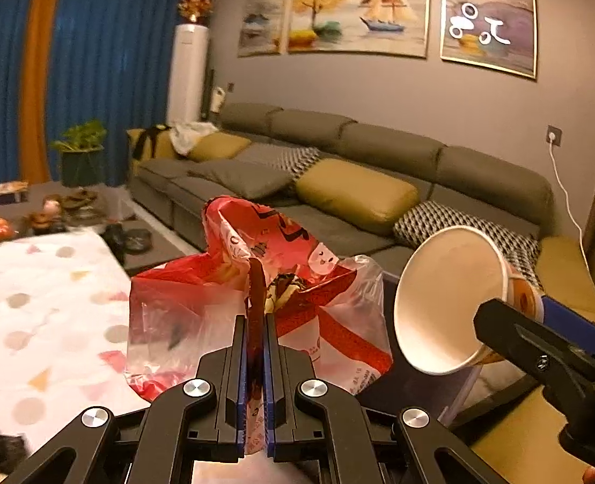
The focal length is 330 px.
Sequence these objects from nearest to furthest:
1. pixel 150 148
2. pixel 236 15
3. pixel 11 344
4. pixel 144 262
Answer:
pixel 11 344
pixel 144 262
pixel 150 148
pixel 236 15

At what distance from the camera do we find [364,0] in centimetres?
178.5

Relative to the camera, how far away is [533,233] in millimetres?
1276

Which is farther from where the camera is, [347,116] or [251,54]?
[251,54]

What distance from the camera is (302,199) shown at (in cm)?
183.1

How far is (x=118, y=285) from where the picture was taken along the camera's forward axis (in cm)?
37.4

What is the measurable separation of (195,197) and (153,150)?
1050 millimetres

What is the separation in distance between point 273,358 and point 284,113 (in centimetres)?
241.6

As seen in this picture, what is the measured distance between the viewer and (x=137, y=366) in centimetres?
12.5

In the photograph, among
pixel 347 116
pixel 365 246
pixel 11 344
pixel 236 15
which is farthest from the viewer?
pixel 236 15

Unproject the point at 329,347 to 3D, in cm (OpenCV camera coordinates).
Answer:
(1.5, 4.7, 14.2)

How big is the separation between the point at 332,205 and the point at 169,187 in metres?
1.022

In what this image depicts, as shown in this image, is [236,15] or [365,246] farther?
[236,15]

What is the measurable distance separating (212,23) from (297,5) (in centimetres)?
124.0

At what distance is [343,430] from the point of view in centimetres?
6.2

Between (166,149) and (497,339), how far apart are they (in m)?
2.744

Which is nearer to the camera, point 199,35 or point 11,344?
point 11,344

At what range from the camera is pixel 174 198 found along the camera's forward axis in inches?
74.57

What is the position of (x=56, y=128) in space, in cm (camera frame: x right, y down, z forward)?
(-215.1, -105.4, 224.2)

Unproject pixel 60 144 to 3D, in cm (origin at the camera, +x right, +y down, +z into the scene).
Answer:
(-93.2, -39.9, 101.6)

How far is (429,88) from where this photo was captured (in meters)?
1.687

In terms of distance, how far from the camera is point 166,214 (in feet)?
6.773

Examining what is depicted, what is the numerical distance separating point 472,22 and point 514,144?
741mm
